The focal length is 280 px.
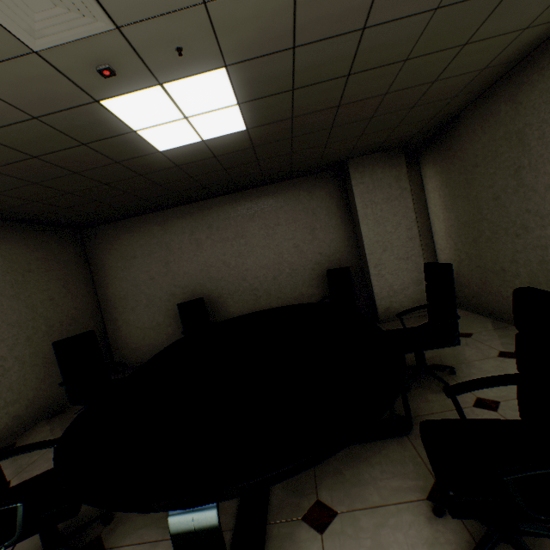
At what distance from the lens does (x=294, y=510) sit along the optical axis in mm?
1729

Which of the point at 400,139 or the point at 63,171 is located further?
the point at 400,139

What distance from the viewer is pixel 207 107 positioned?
2438 millimetres

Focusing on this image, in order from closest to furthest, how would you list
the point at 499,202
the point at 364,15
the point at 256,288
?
the point at 364,15, the point at 499,202, the point at 256,288

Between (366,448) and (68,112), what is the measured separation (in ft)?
11.3

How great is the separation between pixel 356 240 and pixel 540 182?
2752 mm

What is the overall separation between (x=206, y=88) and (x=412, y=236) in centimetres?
413

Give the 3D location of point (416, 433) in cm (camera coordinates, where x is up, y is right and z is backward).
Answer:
(-124, 111, -215)

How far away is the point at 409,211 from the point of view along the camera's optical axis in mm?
4879

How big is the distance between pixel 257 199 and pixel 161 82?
3.42m

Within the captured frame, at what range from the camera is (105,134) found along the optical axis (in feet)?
8.20

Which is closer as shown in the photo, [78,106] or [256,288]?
[78,106]

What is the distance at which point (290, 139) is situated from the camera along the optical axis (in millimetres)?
3496

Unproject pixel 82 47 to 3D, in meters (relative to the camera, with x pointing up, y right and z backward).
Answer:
(1.32, -1.12, -1.59)

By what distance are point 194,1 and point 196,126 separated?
1.28 m

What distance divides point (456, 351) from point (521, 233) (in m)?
1.61

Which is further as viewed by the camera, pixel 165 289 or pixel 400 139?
pixel 165 289

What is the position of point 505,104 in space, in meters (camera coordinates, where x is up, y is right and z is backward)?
(1.93, 2.61, -3.11)

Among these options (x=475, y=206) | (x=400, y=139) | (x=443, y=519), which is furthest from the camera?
(x=400, y=139)

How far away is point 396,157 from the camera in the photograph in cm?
483

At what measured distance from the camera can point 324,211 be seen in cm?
535

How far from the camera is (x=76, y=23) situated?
1.45m

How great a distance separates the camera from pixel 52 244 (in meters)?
4.89
